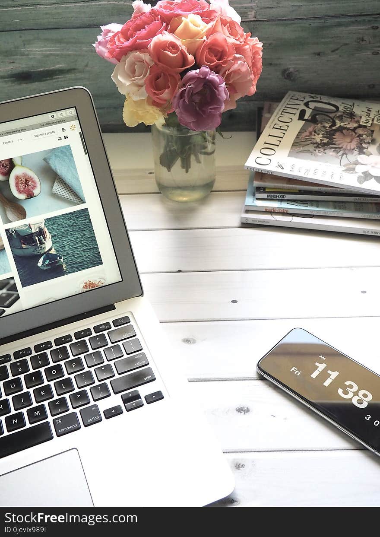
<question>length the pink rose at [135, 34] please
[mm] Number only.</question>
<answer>77</answer>
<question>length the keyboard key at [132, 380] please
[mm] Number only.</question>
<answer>45</answer>
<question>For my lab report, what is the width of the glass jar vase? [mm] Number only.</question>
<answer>83</answer>
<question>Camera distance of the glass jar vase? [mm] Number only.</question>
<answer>1046</answer>
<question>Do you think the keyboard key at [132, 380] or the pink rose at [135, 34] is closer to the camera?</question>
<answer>keyboard key</answer>
